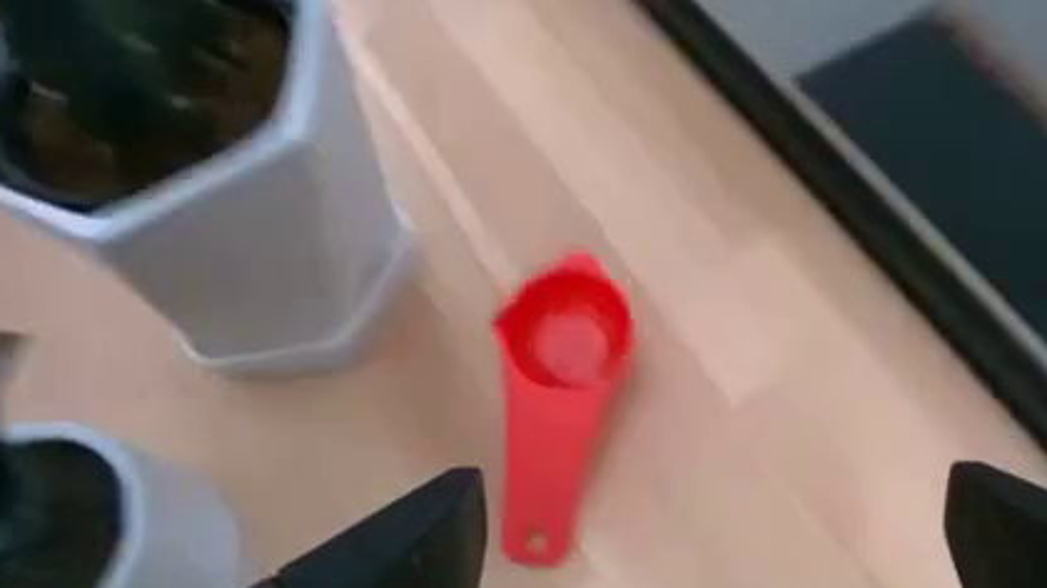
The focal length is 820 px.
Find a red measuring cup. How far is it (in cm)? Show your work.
Position in the image: (564, 322)
Edges: (561, 263), (571, 544)
Size in pixels = √((571 - 561)² + (544 - 263)²) = 281 px
Real size ≈ 12.3 cm
Distance from the camera = focal length × real size / size in pixels = 820 × 12.3 / 281 = 35.9 cm
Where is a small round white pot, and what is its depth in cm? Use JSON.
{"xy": [178, 569], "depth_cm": 30.5}
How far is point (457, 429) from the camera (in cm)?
36.8
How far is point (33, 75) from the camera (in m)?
0.263
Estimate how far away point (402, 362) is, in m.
0.383
